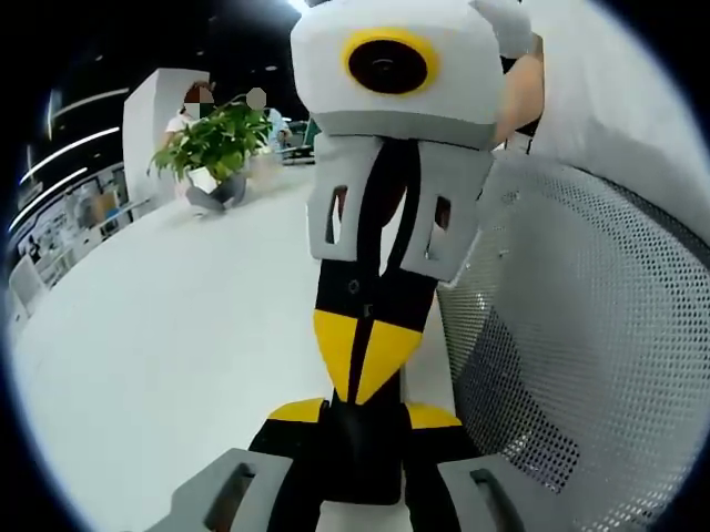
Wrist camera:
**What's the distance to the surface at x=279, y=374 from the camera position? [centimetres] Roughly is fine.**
around 15 centimetres

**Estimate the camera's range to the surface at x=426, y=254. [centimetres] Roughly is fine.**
around 9 centimetres

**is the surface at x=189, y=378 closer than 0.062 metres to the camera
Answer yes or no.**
no

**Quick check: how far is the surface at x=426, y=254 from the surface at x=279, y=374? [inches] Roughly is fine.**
around 5 inches

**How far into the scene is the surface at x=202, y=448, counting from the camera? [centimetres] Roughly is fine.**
around 9 centimetres

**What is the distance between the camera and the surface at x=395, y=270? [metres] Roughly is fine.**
around 0.10 metres

